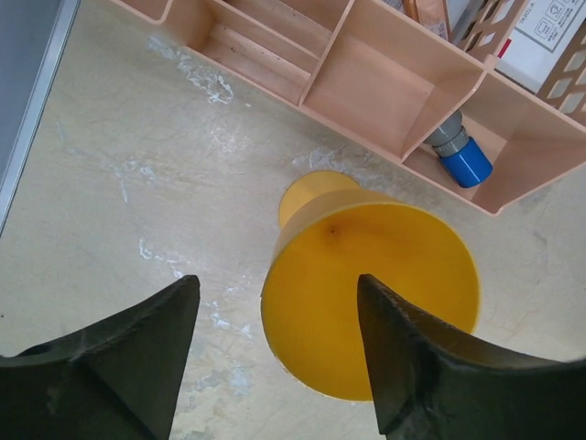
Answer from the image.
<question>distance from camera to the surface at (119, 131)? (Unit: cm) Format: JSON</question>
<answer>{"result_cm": 27.1}</answer>
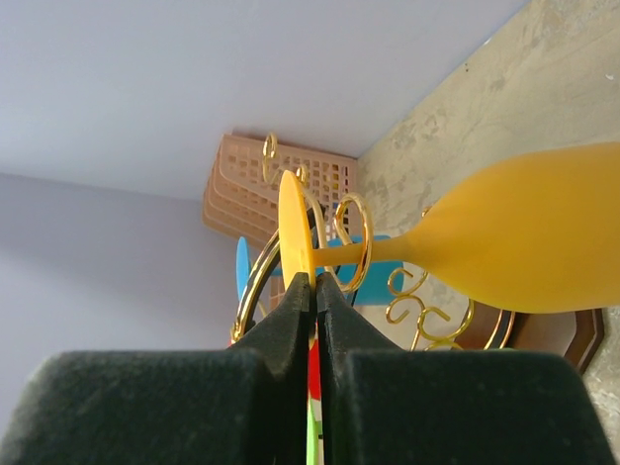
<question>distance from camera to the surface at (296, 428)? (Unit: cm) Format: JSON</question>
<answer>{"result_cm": 6.1}</answer>
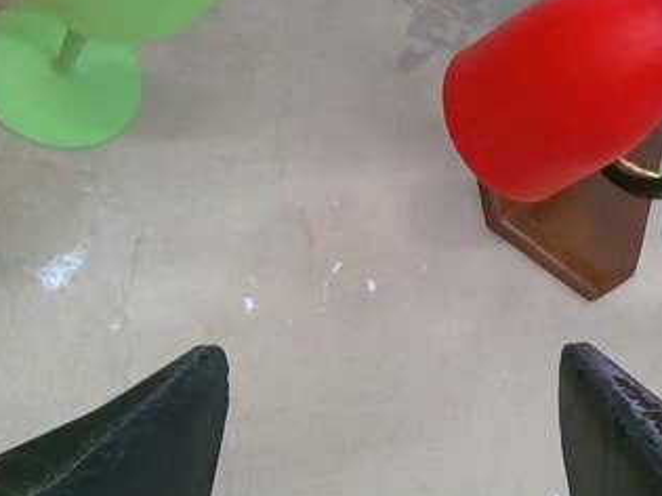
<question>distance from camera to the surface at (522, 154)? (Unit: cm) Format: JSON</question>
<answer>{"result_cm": 35.6}</answer>
